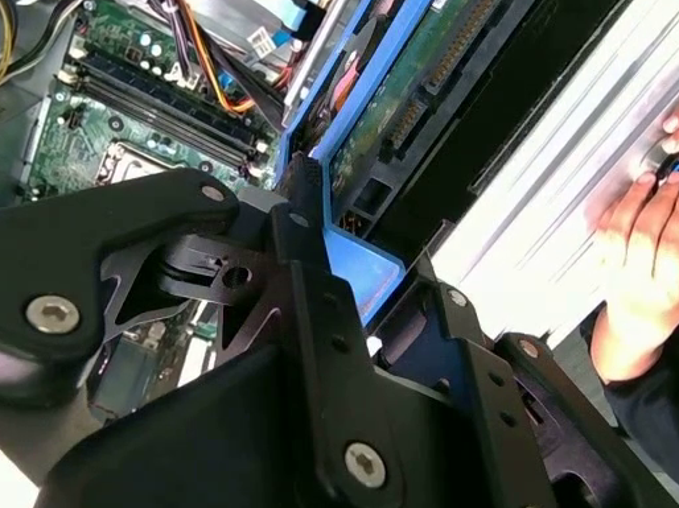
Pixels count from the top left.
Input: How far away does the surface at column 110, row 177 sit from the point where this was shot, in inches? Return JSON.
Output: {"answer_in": 16.1}
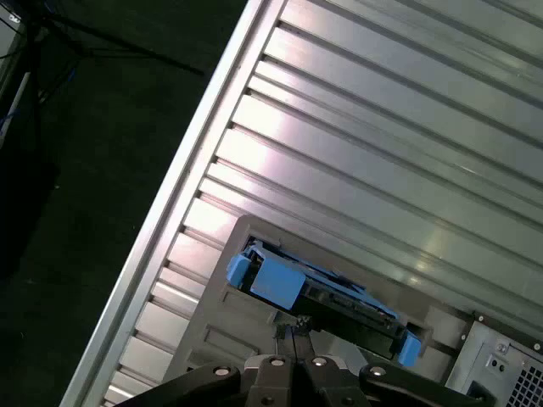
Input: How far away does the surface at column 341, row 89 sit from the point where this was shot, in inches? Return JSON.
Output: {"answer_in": 13.9}
